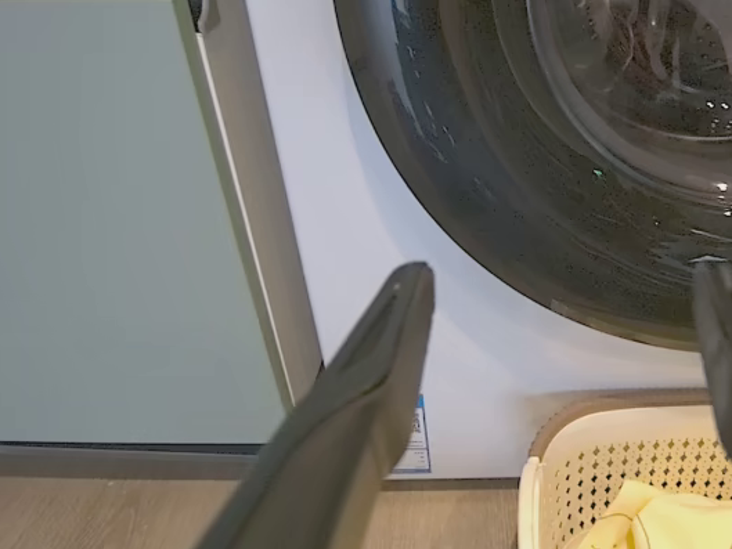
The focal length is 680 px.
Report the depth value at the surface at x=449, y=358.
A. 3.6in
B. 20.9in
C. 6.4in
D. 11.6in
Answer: B.
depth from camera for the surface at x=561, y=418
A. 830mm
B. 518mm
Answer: B.
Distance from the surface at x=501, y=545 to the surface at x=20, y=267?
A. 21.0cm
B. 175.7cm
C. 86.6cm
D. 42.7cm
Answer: D.
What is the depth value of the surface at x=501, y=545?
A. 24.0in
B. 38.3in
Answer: A.
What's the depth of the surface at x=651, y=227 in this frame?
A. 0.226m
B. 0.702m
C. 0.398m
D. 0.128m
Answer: C.
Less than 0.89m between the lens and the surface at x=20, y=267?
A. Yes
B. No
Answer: A.
